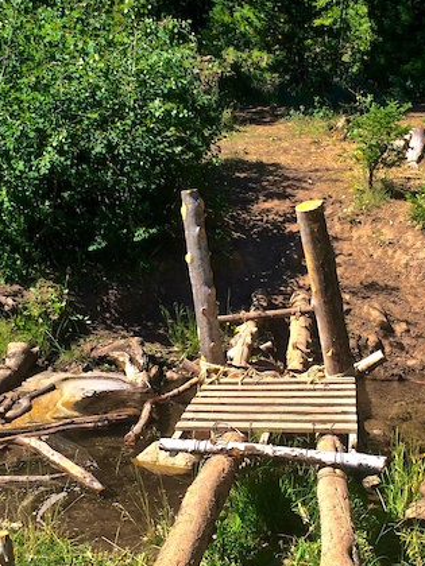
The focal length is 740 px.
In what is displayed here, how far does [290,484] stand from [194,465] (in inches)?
44.7

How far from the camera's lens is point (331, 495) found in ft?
15.4

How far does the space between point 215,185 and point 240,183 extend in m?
0.69

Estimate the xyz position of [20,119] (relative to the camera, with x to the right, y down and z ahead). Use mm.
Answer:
(-2180, -1872, 8459)

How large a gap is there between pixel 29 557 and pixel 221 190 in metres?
6.80

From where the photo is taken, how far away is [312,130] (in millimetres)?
14570

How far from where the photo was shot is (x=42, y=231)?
9.12 metres

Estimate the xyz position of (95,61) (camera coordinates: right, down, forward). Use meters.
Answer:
(-1.36, -2.58, 8.57)

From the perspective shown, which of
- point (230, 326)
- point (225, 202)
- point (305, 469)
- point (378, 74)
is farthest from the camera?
point (378, 74)

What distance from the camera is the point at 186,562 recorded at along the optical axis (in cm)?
413

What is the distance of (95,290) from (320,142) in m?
6.28

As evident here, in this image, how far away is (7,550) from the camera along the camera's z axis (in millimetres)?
2980

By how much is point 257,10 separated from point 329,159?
6402 millimetres

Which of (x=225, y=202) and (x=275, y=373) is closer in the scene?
(x=275, y=373)

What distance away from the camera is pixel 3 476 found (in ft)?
20.7

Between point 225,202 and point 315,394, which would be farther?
point 225,202

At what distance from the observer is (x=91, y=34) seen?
9326 millimetres

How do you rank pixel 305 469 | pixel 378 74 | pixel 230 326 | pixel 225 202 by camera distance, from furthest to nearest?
pixel 378 74 > pixel 225 202 > pixel 230 326 > pixel 305 469

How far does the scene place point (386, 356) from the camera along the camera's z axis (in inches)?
341

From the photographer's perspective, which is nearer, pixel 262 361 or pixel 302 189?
pixel 262 361

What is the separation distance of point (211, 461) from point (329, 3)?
51.5 feet

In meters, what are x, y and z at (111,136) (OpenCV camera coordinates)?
(-1.17, -1.70, 8.58)

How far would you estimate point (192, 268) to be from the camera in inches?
271
